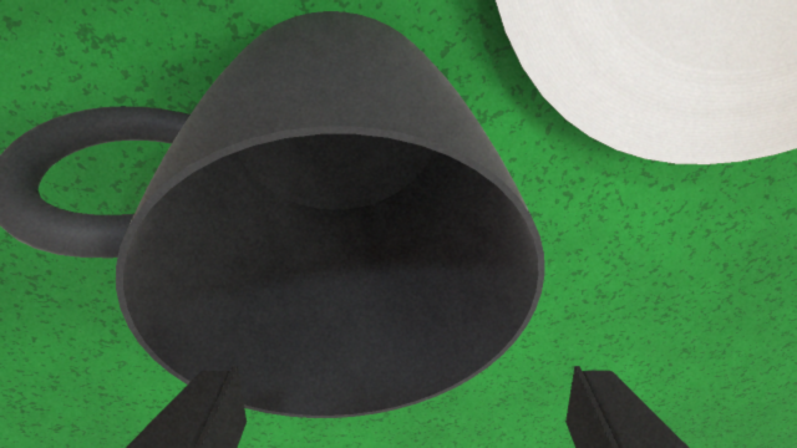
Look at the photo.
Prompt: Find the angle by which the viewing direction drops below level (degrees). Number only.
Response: 50

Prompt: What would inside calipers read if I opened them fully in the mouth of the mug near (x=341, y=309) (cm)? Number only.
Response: 9.2

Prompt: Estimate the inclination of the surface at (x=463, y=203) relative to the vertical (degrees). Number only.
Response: 7

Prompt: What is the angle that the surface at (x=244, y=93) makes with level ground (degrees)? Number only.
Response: 87

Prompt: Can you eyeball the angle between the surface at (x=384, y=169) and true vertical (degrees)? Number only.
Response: 90

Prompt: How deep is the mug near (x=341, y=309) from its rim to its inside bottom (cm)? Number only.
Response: 8.5

